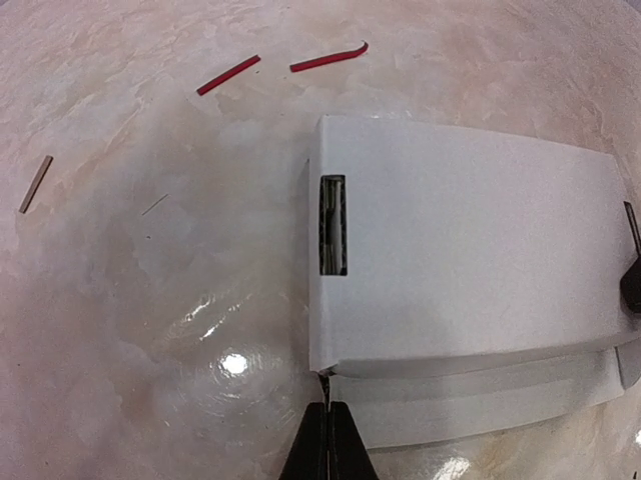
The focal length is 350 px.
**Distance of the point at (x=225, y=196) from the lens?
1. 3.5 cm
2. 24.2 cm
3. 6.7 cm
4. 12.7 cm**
4

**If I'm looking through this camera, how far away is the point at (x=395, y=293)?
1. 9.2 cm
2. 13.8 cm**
1

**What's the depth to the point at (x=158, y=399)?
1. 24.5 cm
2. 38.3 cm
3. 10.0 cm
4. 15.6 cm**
3

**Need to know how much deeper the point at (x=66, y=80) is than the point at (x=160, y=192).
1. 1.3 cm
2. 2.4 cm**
2

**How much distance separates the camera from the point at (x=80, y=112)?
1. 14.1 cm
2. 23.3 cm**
1

